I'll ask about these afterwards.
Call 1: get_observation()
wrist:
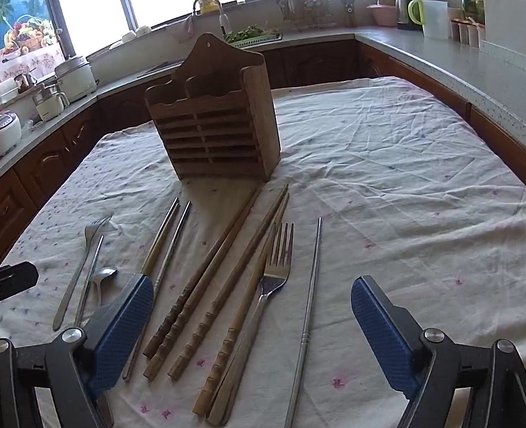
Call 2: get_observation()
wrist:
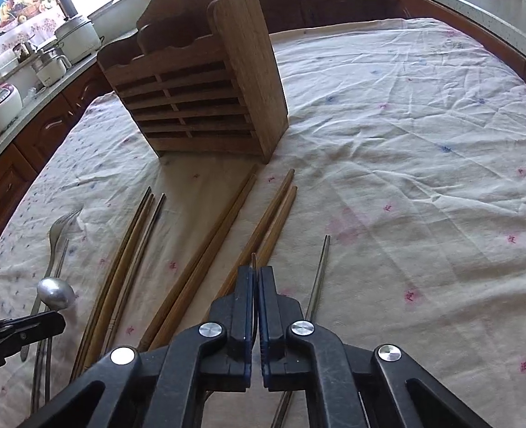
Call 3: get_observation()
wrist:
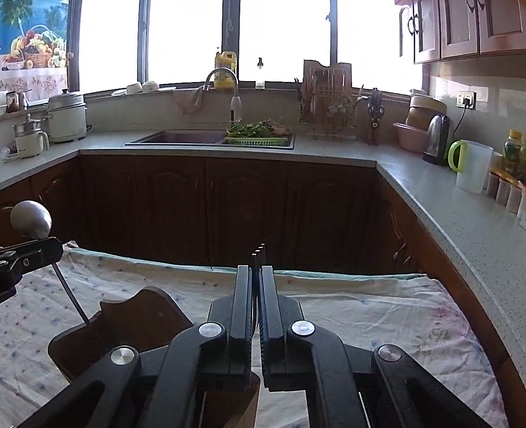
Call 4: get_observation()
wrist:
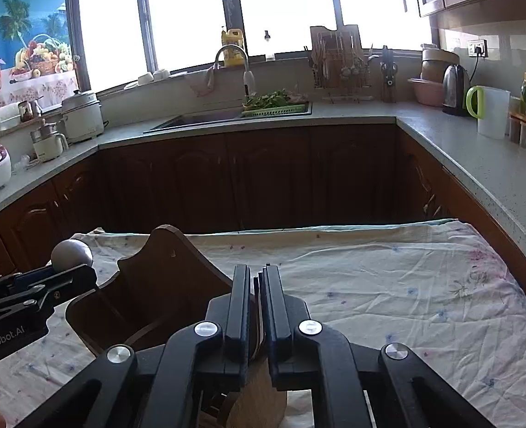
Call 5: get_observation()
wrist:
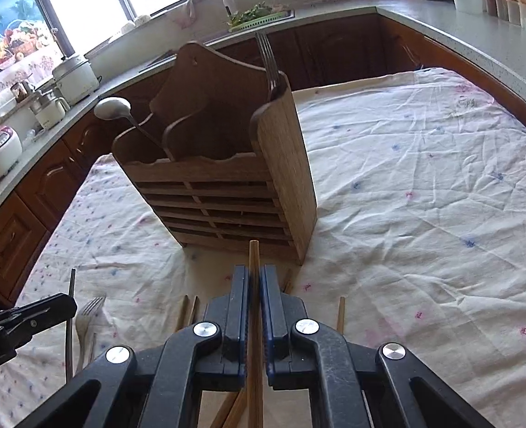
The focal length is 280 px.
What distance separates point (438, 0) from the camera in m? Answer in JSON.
{"value_m": 0.770}
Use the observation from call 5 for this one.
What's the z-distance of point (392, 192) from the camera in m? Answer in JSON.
{"value_m": 0.263}
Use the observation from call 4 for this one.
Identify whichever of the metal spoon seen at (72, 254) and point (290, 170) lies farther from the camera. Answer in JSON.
{"value": "point (290, 170)"}
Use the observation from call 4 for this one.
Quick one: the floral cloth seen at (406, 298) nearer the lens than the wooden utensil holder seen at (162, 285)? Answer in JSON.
{"value": false}
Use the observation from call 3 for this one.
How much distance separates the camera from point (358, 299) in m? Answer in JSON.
{"value_m": 0.414}
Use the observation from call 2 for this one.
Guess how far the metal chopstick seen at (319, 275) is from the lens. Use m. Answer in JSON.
{"value_m": 0.162}
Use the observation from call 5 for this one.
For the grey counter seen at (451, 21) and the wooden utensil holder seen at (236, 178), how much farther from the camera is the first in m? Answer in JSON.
{"value_m": 0.308}
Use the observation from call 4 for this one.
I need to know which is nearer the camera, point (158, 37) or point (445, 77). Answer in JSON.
{"value": "point (445, 77)"}
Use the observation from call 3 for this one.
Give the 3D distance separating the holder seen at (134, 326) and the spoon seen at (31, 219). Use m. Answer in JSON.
{"value_m": 0.110}
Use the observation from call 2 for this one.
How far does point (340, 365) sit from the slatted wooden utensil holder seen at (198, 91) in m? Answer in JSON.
{"value_m": 0.205}
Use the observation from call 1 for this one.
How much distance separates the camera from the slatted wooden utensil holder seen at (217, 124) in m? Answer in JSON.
{"value_m": 0.315}
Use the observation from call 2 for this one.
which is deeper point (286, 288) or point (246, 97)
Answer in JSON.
{"value": "point (246, 97)"}
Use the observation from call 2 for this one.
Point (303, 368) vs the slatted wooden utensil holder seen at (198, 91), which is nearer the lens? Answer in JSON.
{"value": "point (303, 368)"}
